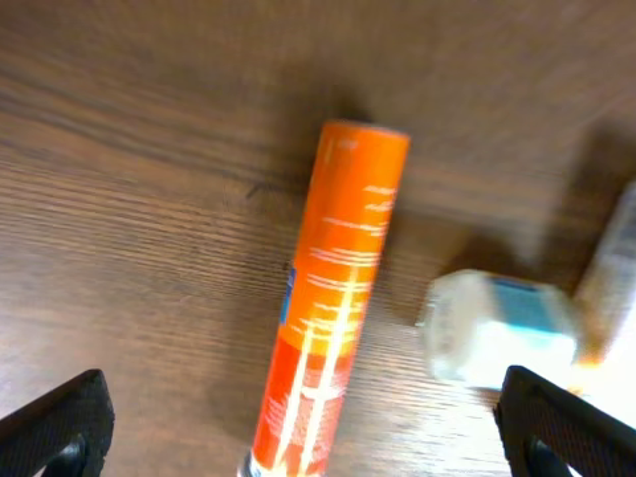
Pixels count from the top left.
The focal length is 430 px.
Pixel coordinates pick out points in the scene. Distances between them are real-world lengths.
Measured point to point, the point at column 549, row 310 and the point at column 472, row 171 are 59 millimeters apart.
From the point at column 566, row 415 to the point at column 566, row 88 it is 144 millimeters.
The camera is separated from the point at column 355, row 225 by 139 millimeters.
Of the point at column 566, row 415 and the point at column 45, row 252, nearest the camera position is the point at column 566, row 415.
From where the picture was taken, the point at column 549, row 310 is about 154 millimeters away.
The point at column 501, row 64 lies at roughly 165 millimeters from the camera.
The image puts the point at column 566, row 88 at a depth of 171 millimeters.
